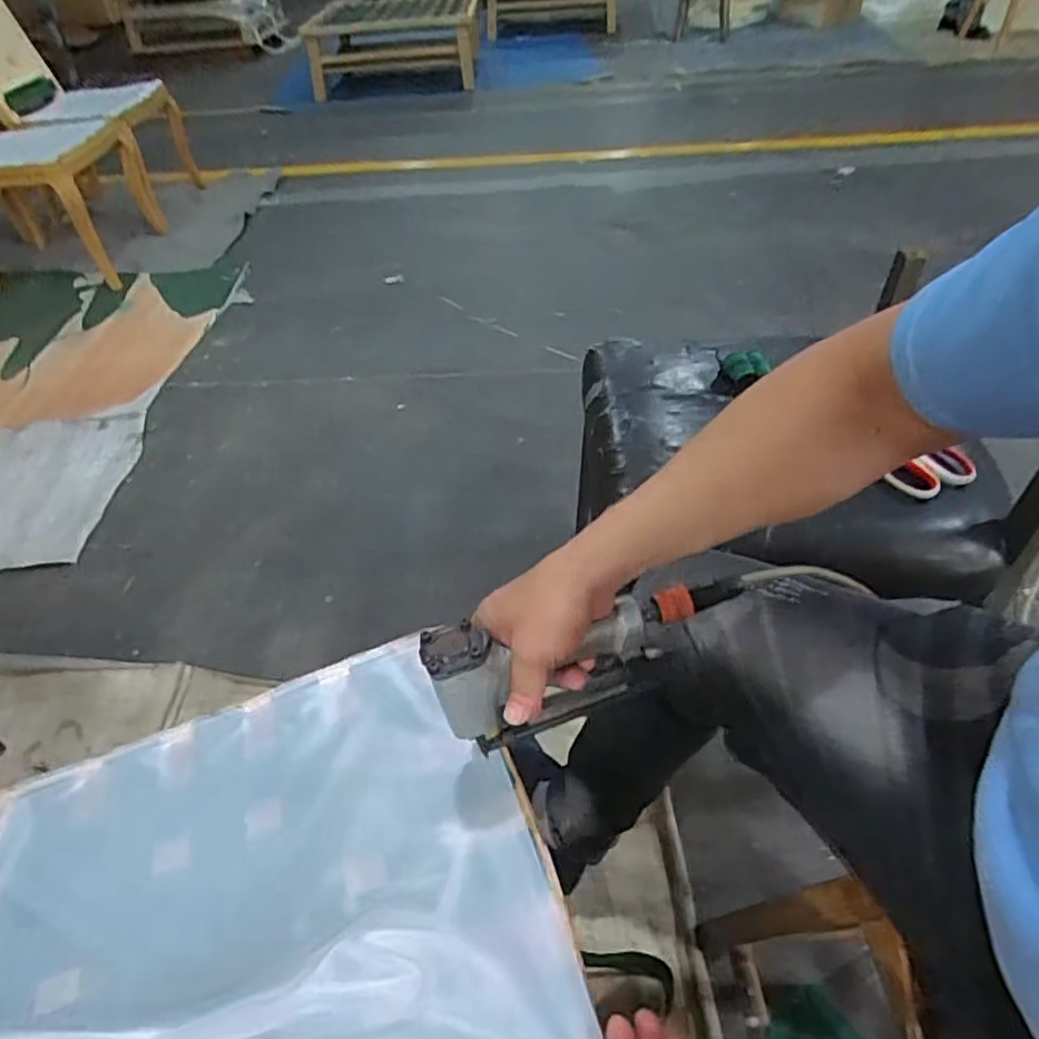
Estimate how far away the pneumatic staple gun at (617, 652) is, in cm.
51.7
